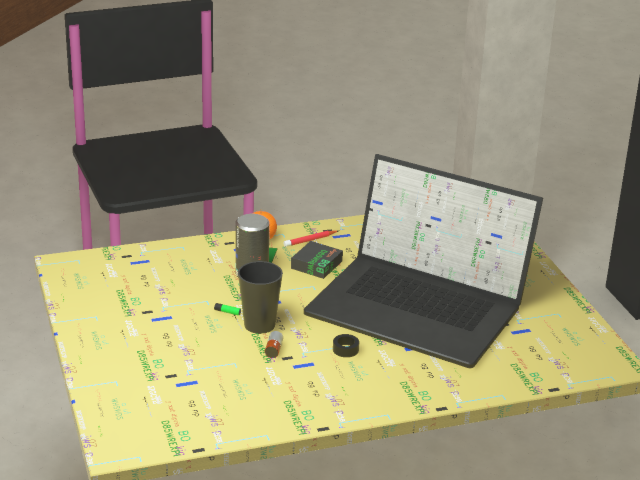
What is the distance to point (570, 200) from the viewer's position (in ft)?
15.277

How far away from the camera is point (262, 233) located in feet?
8.483

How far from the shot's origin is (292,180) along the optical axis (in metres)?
4.719

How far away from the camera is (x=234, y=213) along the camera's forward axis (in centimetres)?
449.8

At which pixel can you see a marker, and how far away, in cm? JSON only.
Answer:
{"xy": [308, 238], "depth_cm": 277.6}

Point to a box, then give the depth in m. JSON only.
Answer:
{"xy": [316, 259], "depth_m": 2.668}

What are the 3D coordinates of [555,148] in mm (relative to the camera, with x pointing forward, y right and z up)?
(5012, 877, 341)

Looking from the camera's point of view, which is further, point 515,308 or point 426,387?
point 515,308

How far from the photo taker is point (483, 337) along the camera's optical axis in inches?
97.41

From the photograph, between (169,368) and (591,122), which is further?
(591,122)

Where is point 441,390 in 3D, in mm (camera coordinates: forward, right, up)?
(2348, 212, -263)

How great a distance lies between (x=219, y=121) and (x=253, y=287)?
108.92 inches

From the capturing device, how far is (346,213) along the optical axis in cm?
452.3

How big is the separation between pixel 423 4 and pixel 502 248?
391.2 centimetres

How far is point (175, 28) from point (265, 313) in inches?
62.19

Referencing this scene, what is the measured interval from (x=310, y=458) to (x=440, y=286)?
94.0 centimetres

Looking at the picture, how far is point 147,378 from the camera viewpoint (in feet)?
7.711

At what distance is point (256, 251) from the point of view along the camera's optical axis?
8.527 ft

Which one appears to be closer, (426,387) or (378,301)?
(426,387)
